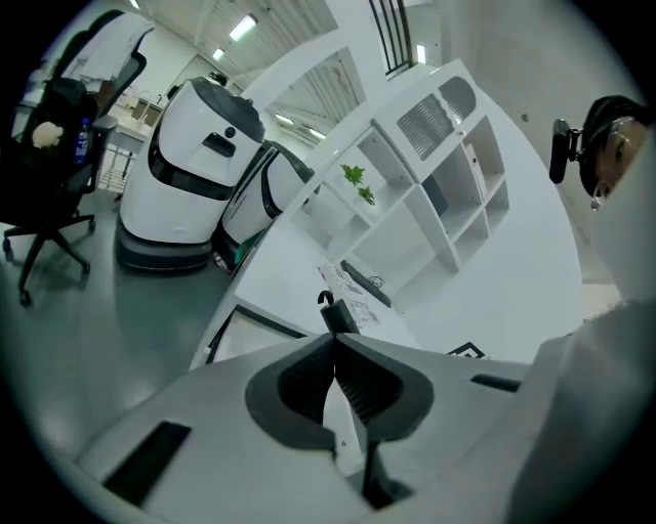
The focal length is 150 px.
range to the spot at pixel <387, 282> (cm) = 113.7
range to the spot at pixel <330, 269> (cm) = 54.1
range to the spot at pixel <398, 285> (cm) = 111.9
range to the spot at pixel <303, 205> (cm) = 133.9
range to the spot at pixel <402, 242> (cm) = 112.4
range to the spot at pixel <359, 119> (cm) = 135.6
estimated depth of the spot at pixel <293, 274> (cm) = 39.7
